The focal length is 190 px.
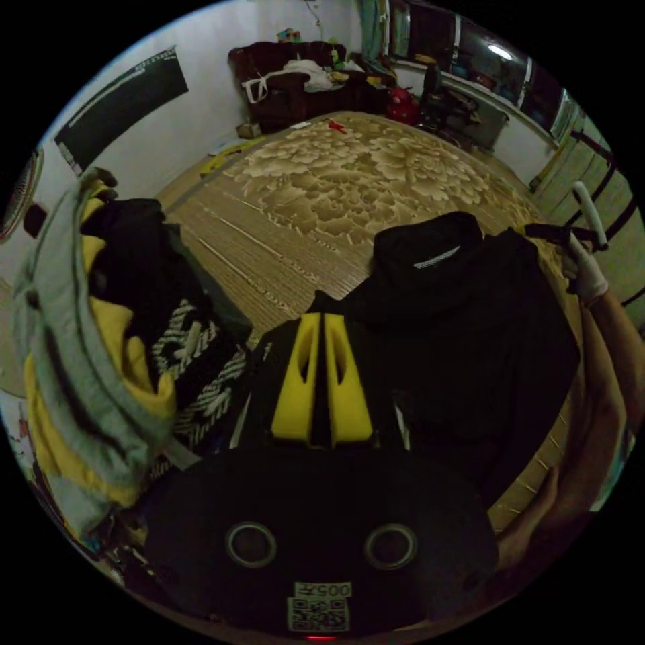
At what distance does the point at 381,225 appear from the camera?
0.32 metres

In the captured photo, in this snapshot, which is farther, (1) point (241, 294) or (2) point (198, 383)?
(1) point (241, 294)

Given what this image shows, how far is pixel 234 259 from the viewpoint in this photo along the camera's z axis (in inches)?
12.09

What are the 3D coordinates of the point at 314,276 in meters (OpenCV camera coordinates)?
(-0.014, -0.084, 0.292)

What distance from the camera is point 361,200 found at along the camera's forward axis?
0.34 m

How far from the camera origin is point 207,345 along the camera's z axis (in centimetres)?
9.9

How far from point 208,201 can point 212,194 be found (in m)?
0.03

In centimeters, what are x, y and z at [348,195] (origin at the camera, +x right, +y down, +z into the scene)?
(5.2, -28.2, 34.1)

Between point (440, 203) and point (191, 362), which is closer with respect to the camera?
point (191, 362)

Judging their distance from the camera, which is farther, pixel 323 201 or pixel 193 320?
pixel 323 201

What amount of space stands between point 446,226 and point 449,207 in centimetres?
10.7

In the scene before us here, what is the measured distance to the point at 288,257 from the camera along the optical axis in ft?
0.99

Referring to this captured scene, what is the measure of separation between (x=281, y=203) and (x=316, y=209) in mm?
79

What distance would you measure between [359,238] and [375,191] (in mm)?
157

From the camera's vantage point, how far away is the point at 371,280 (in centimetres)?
27.6

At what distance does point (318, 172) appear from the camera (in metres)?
0.37

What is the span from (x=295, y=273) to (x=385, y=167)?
39.9cm

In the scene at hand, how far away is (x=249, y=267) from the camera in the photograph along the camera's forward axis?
30.1cm

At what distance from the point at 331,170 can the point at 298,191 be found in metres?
0.12

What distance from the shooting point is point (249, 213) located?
1.112 ft

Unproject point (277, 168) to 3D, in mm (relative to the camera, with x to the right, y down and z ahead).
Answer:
(-123, -422, 382)
